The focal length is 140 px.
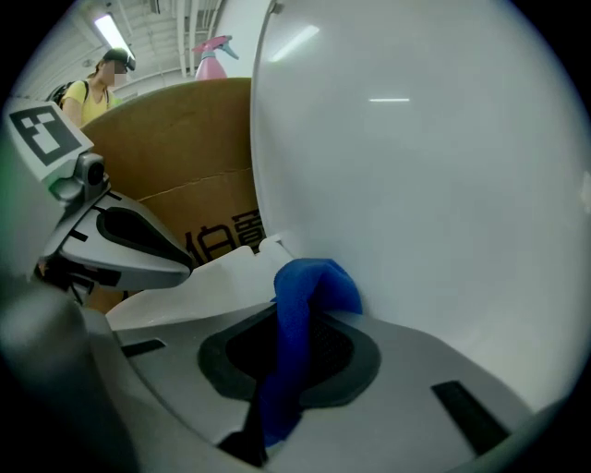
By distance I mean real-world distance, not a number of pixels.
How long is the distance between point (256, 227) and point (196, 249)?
107mm

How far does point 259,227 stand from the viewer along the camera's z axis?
0.246 meters

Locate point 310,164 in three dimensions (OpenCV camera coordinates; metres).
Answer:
(0.011, -0.058, 0.103)

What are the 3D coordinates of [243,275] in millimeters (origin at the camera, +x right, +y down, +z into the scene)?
(-69, 47, 169)

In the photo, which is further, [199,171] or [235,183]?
[235,183]

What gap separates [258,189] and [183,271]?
5.24 inches

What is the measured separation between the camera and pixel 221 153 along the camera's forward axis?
161 mm

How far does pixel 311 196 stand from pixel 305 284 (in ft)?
0.230

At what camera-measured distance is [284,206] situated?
0.497 feet

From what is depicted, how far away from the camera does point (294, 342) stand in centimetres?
8.3

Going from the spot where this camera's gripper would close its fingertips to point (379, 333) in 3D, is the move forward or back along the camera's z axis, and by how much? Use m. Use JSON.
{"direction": "back", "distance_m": 0.049}

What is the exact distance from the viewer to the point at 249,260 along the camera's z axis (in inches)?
7.26

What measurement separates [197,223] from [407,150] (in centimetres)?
24.2

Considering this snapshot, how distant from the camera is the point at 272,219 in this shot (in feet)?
0.616

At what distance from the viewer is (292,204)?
0.140 metres

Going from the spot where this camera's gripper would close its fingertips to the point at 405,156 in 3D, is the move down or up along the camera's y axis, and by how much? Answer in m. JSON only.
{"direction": "up", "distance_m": 0.093}

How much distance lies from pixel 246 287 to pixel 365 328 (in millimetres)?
135

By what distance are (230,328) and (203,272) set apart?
157 mm

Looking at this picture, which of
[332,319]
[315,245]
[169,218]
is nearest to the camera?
[332,319]

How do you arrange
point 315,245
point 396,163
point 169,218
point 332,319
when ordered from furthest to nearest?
point 169,218, point 315,245, point 332,319, point 396,163

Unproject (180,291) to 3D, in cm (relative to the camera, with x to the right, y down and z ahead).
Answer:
(-16.5, 7.5, 15.7)

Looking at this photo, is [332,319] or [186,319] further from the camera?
[186,319]

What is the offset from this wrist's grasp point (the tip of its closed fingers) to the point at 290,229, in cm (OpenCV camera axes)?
(-0.1, -6.3, 5.2)

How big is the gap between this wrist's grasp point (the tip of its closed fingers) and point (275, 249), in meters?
0.088

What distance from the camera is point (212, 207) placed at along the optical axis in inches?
7.36

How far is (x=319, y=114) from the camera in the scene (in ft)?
0.258

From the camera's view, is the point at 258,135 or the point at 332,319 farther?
the point at 258,135
